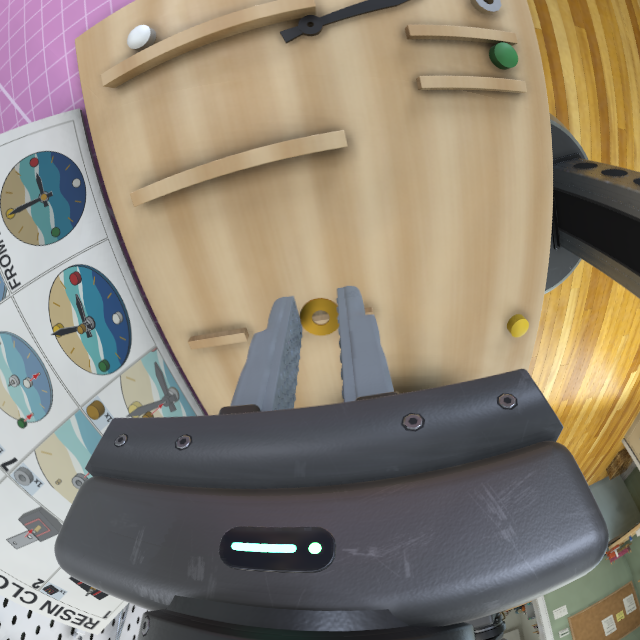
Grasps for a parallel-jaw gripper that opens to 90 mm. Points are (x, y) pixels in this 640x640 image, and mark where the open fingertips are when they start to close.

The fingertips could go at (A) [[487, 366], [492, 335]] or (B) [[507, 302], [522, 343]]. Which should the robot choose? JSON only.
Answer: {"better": "B", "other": "misses"}

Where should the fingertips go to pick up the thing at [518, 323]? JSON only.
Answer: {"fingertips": [[499, 340], [532, 307]]}

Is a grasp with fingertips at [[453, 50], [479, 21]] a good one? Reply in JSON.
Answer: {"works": false, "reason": "slips"}

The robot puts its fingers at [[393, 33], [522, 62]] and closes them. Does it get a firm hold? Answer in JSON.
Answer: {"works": true}

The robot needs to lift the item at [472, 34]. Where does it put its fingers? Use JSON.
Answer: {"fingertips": [[462, 9], [471, 62]]}

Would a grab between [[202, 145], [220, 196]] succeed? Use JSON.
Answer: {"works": true}

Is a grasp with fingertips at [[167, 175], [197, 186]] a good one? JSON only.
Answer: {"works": false, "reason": "too_narrow"}

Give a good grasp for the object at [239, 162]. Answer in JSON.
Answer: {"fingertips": [[225, 140], [237, 189]]}

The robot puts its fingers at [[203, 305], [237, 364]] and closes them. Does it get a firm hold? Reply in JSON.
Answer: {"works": true}

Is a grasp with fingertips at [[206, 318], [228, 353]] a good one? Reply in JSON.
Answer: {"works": true}

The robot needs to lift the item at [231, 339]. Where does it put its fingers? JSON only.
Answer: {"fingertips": [[210, 320], [224, 352]]}

